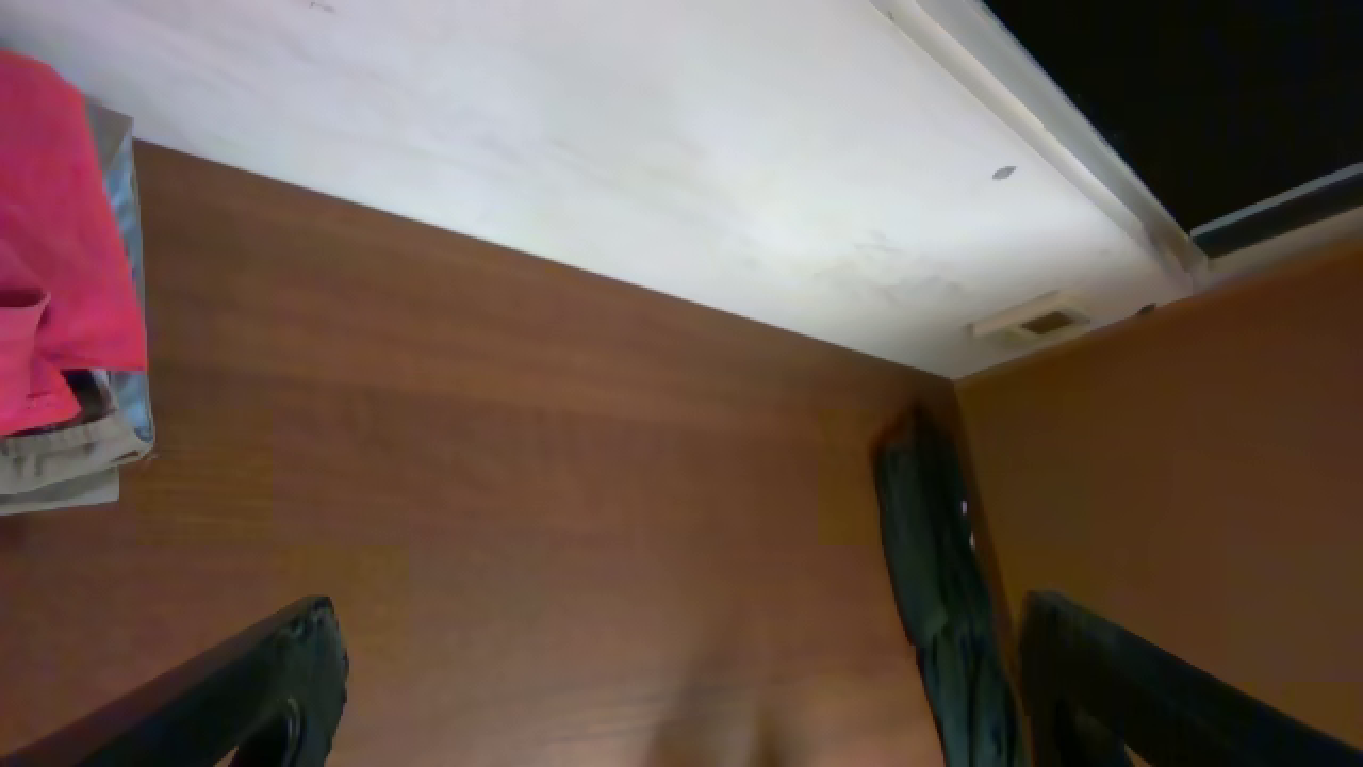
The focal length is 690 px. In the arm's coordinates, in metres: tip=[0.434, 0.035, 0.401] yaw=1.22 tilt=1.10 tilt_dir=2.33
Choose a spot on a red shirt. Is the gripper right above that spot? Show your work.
Red shirt: pixel (77, 299)
Going straight down, the gripper lands at: (177, 697)
Gap right in the image ≈ -0.102 m
Gap up in the image ≈ 0.166 m
Image right, in the arm's axes = (cos(yaw), sin(yaw)) = (cos(1.22), sin(1.22)) = (0.344, 0.939)
Image up, in the arm's axes = (-sin(yaw), cos(yaw)) = (-0.939, 0.344)
Move = gap right × image right + gap up × image up = -0.102 × (0.344, 0.939) + 0.166 × (-0.939, 0.344) = (-0.191, -0.039) m
Target = tip + move = (0.434, 0.035) + (-0.191, -0.039) = (0.243, -0.004) m
Distance to move = √((-0.191)² + (-0.039)²) = 0.195 m
Lined up (within 0.02 m)? 0.195 ≥ 0.02, so no
